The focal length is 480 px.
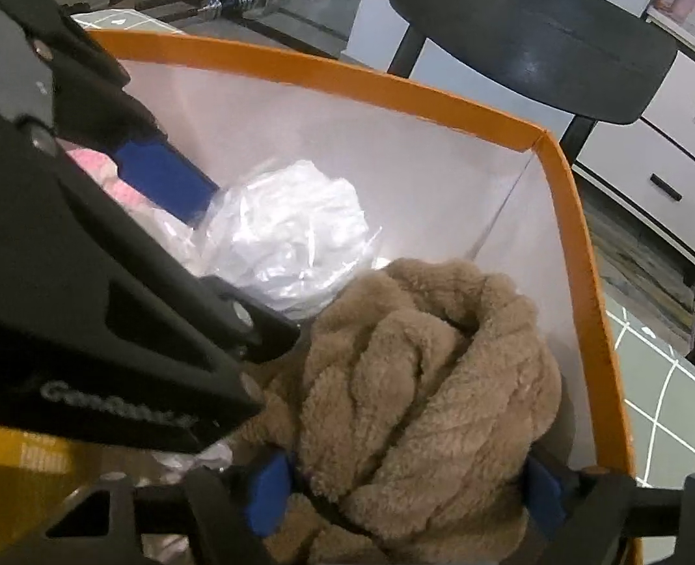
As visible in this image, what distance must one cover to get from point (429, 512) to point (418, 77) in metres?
1.832

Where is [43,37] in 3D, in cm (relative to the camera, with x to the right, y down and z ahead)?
(-8.0, -6.5, 9.7)

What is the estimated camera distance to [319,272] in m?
0.152

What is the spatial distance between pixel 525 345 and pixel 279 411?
0.066 m

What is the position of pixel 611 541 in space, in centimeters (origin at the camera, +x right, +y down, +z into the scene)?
(4.0, 4.0, 6.0)

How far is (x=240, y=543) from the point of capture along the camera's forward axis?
6.5cm

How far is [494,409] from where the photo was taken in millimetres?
109

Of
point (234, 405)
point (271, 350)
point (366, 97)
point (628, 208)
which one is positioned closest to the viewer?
point (234, 405)

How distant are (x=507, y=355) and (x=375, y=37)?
1.860m

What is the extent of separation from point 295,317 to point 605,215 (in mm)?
1822

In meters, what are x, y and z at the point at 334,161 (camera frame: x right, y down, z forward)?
(-0.007, -0.058, 0.230)

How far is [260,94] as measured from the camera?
207 millimetres

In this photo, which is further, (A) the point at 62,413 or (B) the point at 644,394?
(B) the point at 644,394

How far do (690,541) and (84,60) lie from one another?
0.181m

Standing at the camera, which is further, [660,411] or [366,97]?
[660,411]

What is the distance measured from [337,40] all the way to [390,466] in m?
2.266

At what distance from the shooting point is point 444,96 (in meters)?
0.196

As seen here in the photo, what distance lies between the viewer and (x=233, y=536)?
2.66 inches

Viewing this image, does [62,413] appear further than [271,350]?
No

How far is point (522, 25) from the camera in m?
0.570

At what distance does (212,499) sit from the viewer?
0.265 feet

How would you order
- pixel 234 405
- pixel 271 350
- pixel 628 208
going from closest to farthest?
pixel 234 405, pixel 271 350, pixel 628 208

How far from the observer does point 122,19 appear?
0.421 metres
